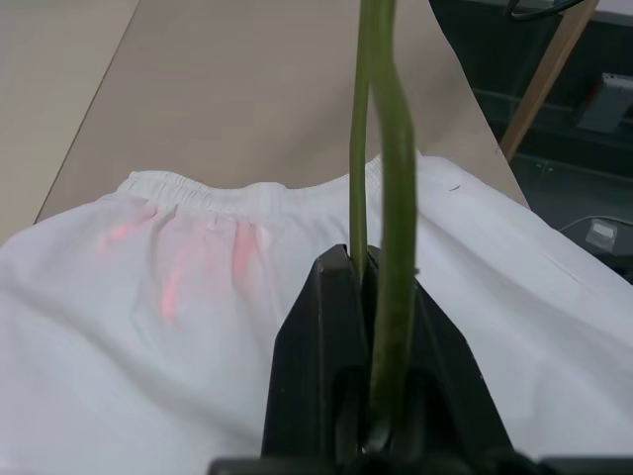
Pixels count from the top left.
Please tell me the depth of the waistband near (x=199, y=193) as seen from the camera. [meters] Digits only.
0.306
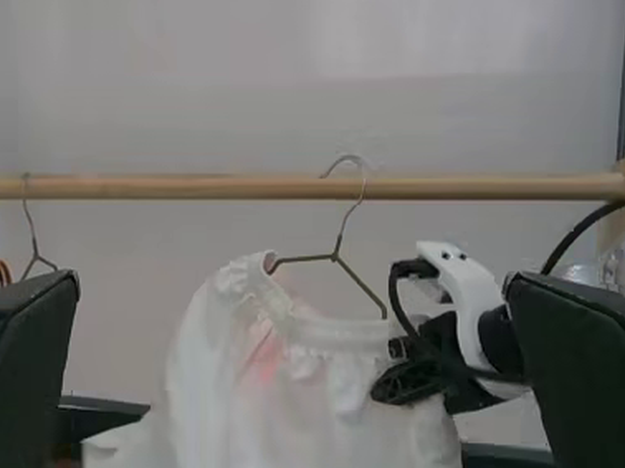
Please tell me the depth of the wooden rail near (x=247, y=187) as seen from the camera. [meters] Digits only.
0.672
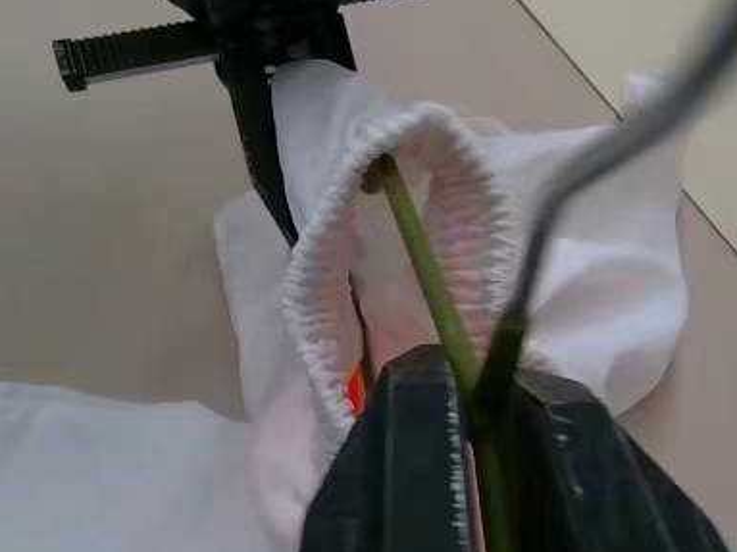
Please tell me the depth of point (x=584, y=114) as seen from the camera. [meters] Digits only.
0.387
